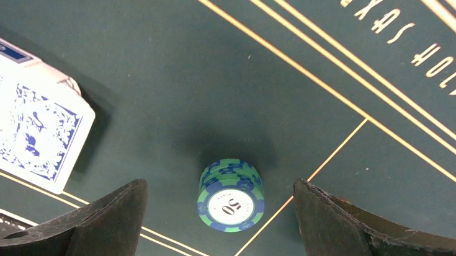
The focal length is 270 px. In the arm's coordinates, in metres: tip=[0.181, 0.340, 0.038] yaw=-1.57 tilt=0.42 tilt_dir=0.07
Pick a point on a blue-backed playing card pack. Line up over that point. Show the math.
Blue-backed playing card pack: at (24, 114)
Spot straight below the gripper: (218, 198)
Error right in the picture ≈ -0.100 m
Error up in the picture ≈ 0.045 m
Picture right, in the arm's axes = (cos(yaw), sin(yaw)) = (cos(-1.57), sin(-1.57)) = (0.001, -1.000)
Picture up, in the arm's axes = (-sin(yaw), cos(yaw)) = (1.000, 0.001)
Move = error right × picture right + error up × picture up = -0.100 × (0.001, -1.000) + 0.045 × (1.000, 0.001) = (0.045, 0.100) m
Target = tip + move = (0.181, 0.340) + (0.045, 0.100) = (0.226, 0.440) m
Length of the move = √(0.045² + 0.100²) = 0.110 m
Lined up already (within 0.02 m)? 0.110 ≥ 0.02, so no
